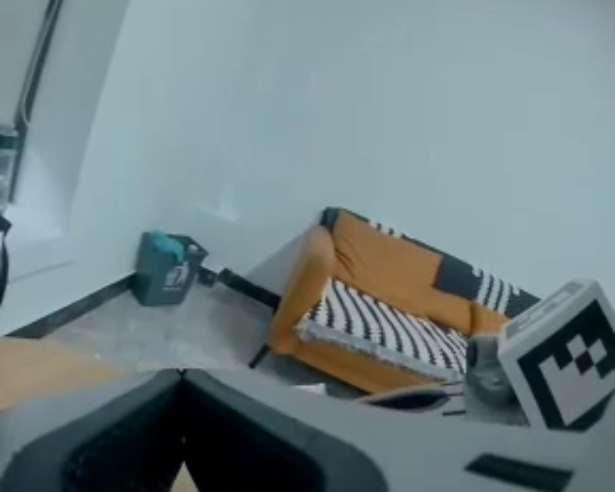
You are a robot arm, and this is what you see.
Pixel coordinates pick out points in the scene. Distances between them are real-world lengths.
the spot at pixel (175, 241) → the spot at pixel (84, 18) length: 88.2 centimeters.
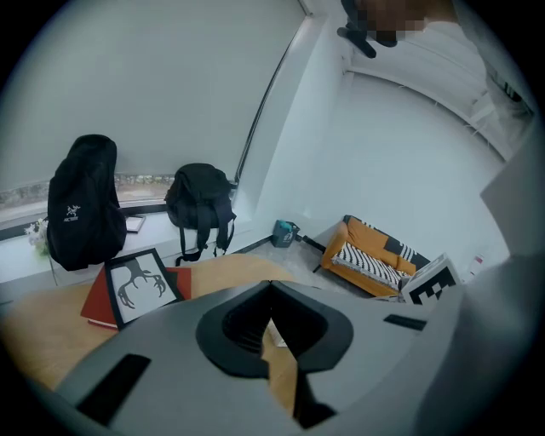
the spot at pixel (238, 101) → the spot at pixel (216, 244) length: 92.8 centimeters.
